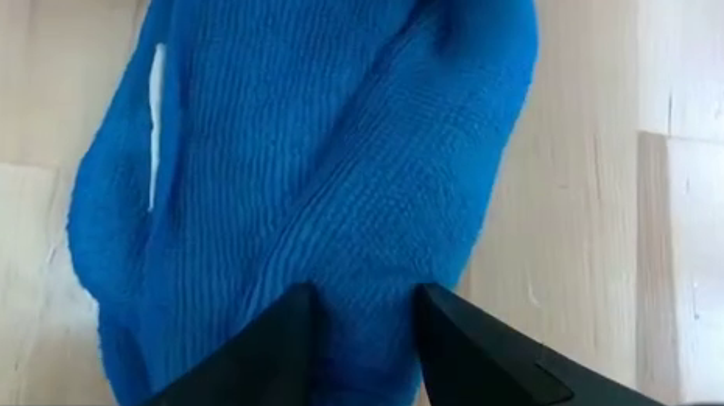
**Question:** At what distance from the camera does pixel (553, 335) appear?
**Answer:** ~0.131 meters.

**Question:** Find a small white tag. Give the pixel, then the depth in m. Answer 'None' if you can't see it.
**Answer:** (154, 106), 0.117 meters

